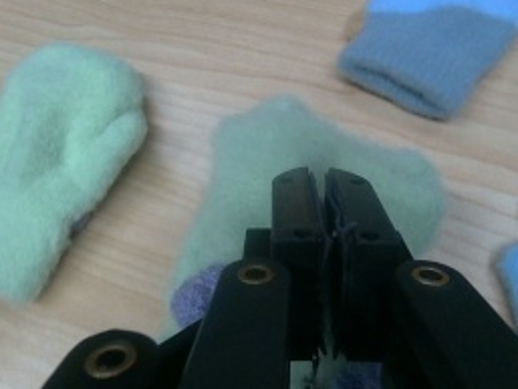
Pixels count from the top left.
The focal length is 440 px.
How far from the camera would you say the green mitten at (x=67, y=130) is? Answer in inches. approximately 7.3 in
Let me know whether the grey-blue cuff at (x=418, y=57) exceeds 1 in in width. yes
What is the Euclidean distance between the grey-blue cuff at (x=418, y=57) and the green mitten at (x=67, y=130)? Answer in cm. approximately 15.3 cm
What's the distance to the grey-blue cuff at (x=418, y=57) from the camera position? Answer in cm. approximately 18.8 cm
